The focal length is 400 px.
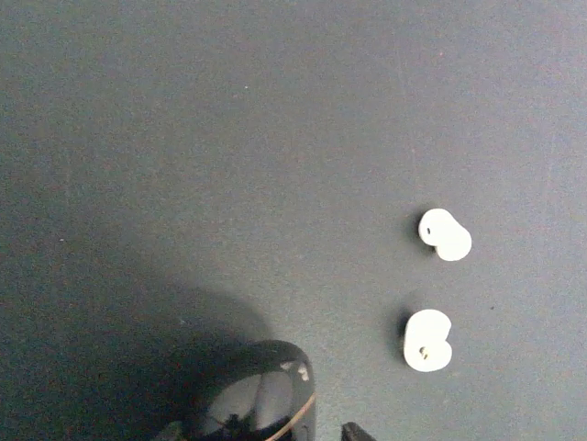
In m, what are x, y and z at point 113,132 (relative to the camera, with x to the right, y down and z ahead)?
(-0.044, -0.022, 0.095)

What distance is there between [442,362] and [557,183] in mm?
211

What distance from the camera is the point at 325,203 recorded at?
0.471 ft

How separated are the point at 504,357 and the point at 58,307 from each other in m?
0.242

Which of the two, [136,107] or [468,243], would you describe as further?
[468,243]

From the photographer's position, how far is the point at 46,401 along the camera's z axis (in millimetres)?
83

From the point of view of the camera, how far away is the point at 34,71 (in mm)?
84

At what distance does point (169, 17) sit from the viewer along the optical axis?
106 millimetres

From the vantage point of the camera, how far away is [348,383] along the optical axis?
148mm

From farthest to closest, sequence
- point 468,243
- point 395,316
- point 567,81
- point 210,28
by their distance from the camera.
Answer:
point 567,81 > point 468,243 > point 395,316 > point 210,28

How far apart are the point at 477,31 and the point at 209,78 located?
0.607ft

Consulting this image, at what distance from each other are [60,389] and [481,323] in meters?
0.206

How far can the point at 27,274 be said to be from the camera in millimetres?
81

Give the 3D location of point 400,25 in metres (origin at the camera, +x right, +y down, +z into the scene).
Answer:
(0.047, -0.086, 0.180)

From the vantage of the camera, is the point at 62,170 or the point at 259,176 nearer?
the point at 62,170

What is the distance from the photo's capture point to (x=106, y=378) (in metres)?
0.091

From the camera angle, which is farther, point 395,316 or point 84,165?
point 395,316

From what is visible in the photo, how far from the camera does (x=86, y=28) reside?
91mm

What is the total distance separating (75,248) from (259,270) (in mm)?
53

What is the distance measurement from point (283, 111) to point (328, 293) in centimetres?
6.5

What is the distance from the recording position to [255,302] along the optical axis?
12.2 cm

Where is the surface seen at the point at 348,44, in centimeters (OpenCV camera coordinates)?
(2.1, -6.8, 15.6)

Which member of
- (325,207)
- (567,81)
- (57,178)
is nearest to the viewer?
(57,178)
